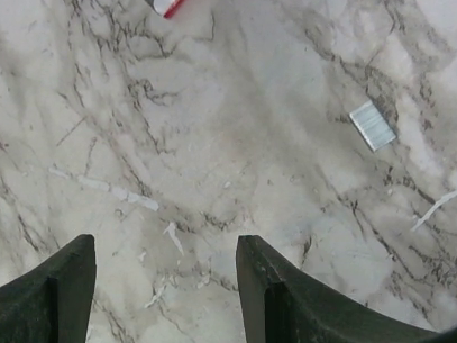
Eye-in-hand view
fingertip-to-marble at (80, 113) distance (inches): 6.5
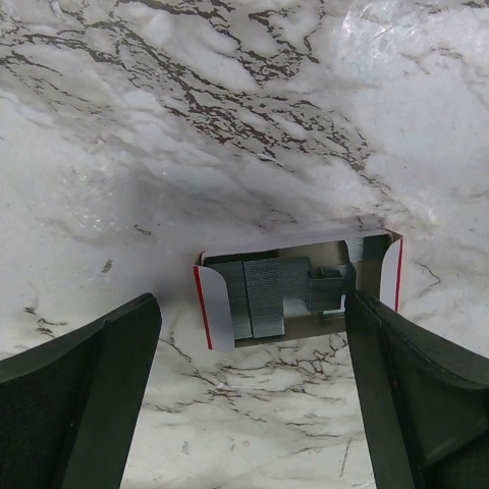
fingertip-to-marble at (122, 137) distance (inches): 2.8
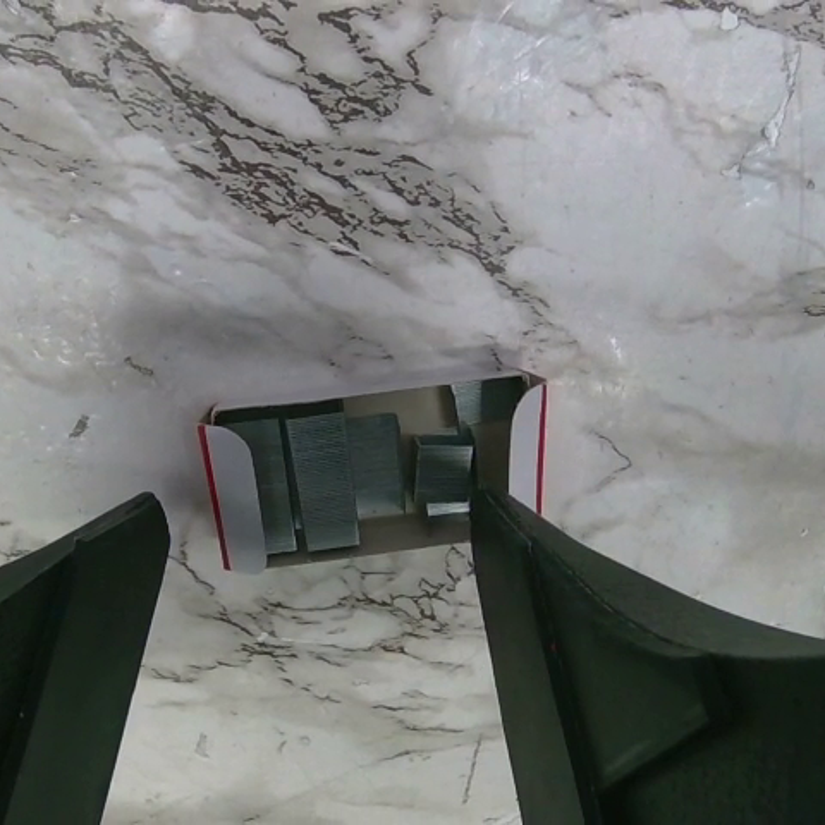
fingertip-to-marble at (86, 222) distance (inches): 2.9
